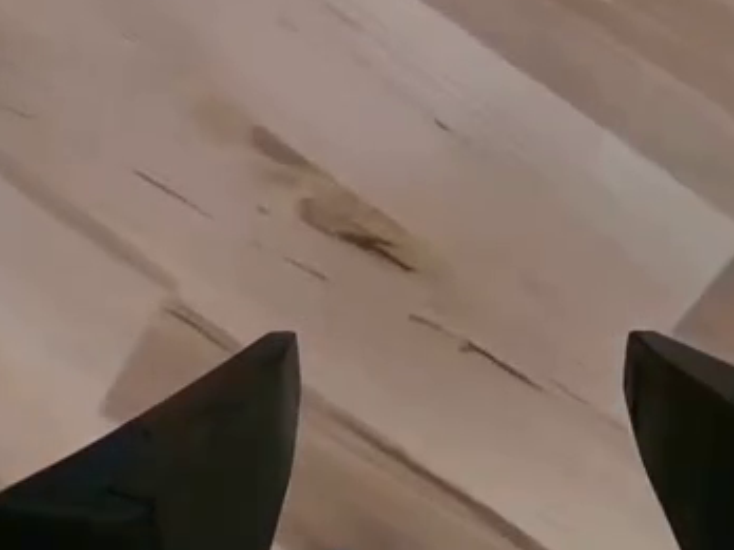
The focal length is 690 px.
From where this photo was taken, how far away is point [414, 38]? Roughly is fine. ~15 cm.
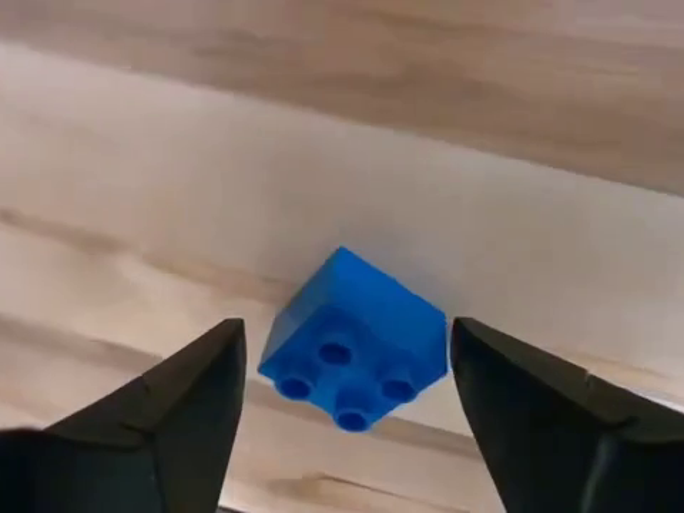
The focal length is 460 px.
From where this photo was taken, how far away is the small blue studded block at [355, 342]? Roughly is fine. ~10 cm.
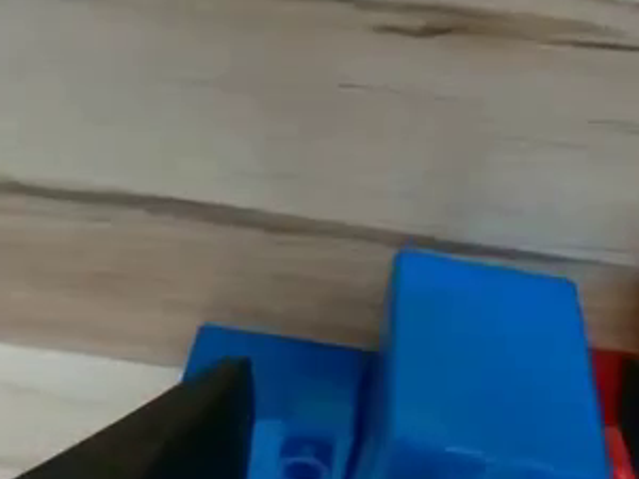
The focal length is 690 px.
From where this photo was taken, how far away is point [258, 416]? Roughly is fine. ~12 cm.
